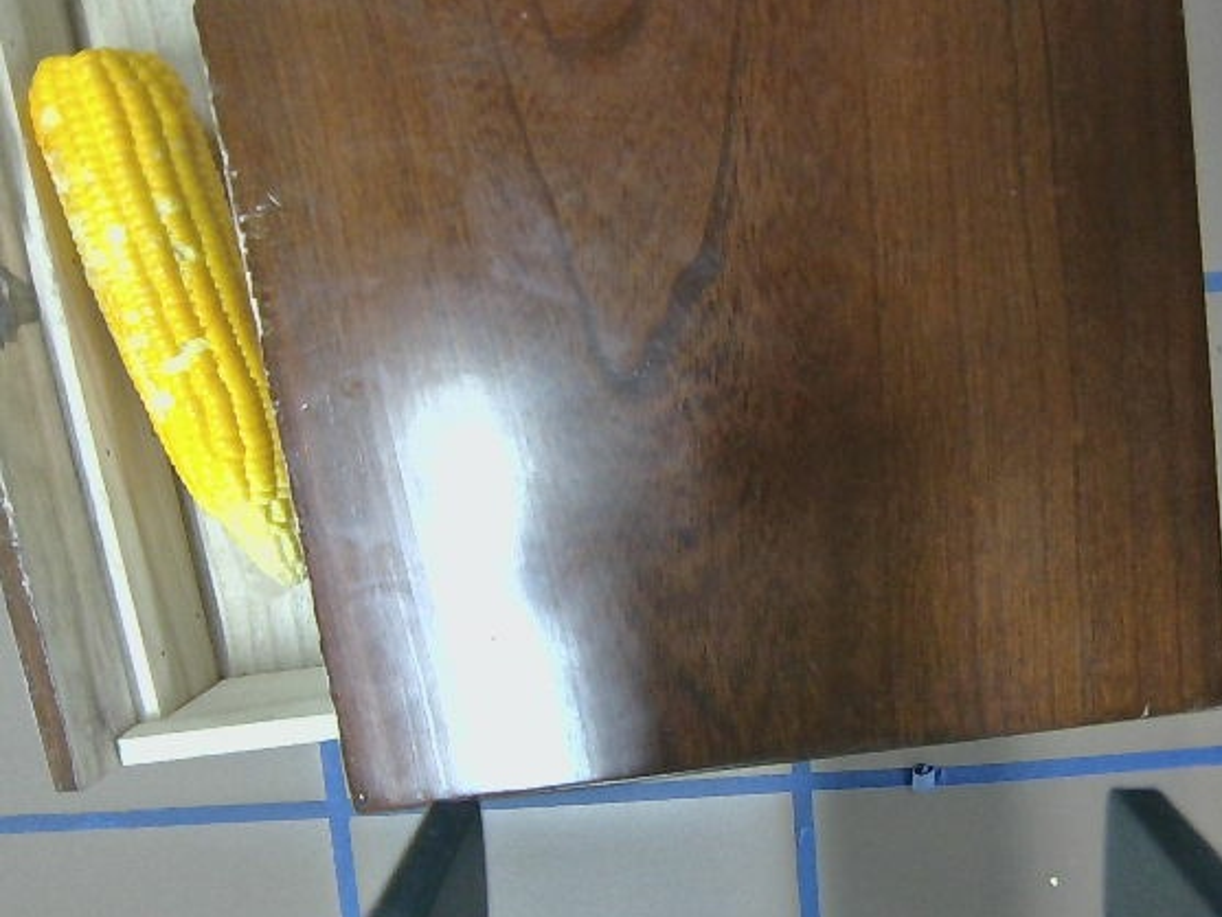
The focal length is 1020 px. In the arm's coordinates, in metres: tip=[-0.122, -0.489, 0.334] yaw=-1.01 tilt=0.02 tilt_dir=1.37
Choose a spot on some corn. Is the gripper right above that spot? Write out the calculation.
Corn: at (123, 145)
Where the gripper would land: (761, 608)
Error right in the image ≈ -0.192 m
Error up in the image ≈ 0.140 m
Image right, in the arm's axes = (cos(yaw), sin(yaw)) = (cos(-1.01), sin(-1.01)) = (0.532, -0.847)
Image up, in the arm's axes = (-sin(yaw), cos(yaw)) = (0.847, 0.532)
Move = error right × image right + error up × image up = -0.192 × (0.532, -0.847) + 0.140 × (0.847, 0.532) = (0.016, 0.237) m
Goal = tip + move = (-0.122, -0.489) + (0.016, 0.237) = (-0.106, -0.252) m
Distance to move = √(0.016² + 0.237²) = 0.238 m
Lined up (within 0.02 m)? 0.238 ≥ 0.02, so no
